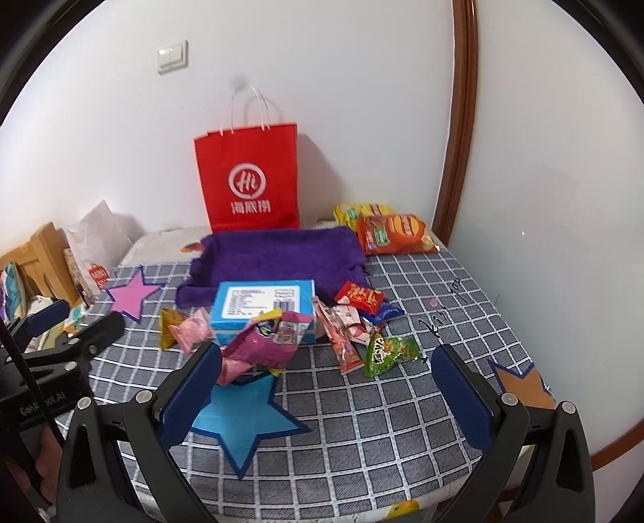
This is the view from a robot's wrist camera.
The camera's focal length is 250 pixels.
Estimate depth: the table at (x=423, y=423). Measure in inches.
Answer:
approx. 10.3 in
For the pink bag at (x=269, y=339) and the red pack at (x=360, y=298), whose distance to the camera is larger?
Answer:
the red pack
Which is at less depth: the blue star at (x=245, y=423) or the red bag at (x=249, y=181)?
Answer:
the blue star
The red bag at (x=249, y=181) is how far from the red pack at (x=360, y=298) in inches?
Answer:
approx. 13.9 in
Compute the depth of the green pack at (x=390, y=354) in camera coordinates. Measure in inches.
Answer:
approx. 12.3 in
